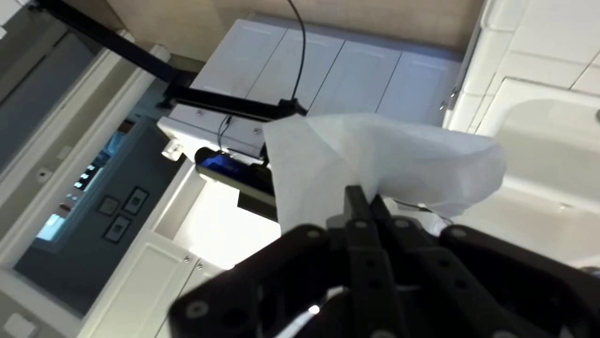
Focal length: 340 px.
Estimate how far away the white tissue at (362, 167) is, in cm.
17.6
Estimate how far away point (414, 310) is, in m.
0.088
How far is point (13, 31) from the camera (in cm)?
363.3
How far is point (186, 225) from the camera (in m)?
2.398
